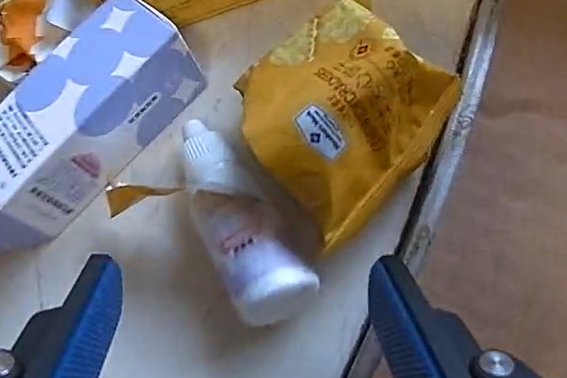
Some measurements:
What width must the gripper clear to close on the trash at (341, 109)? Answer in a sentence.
I'd say 49mm.
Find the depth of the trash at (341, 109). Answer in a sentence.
Its depth is about 128mm.
